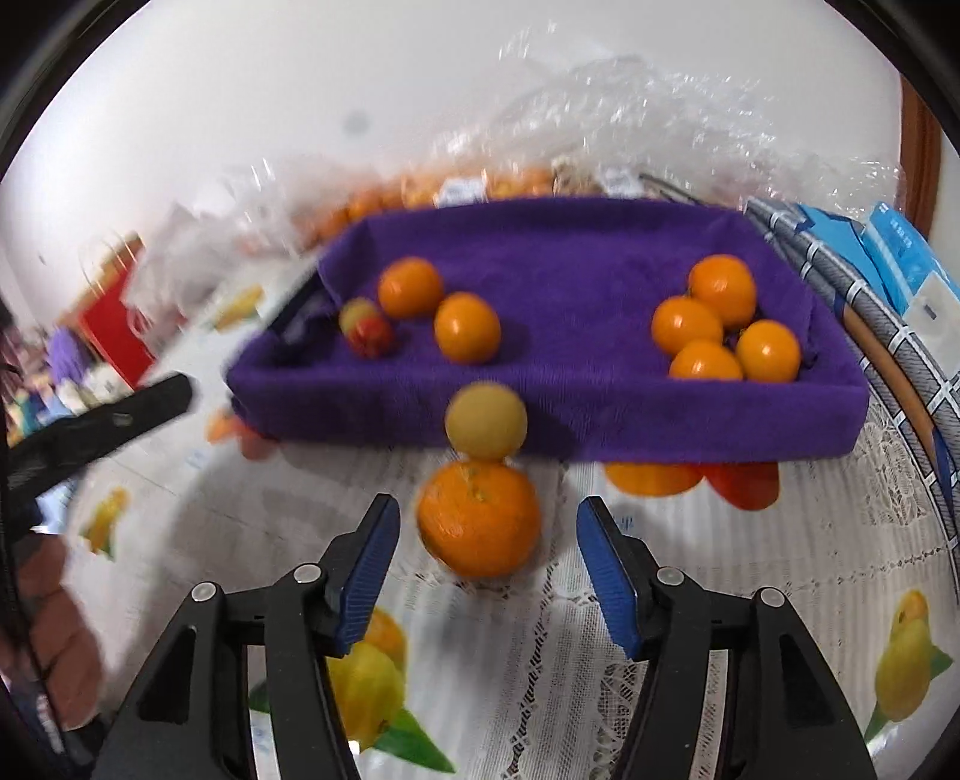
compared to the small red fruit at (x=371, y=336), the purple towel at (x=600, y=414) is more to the right in this shot.
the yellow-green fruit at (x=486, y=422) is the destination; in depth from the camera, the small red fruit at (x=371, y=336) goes closer
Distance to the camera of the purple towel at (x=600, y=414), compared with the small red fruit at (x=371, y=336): closer.
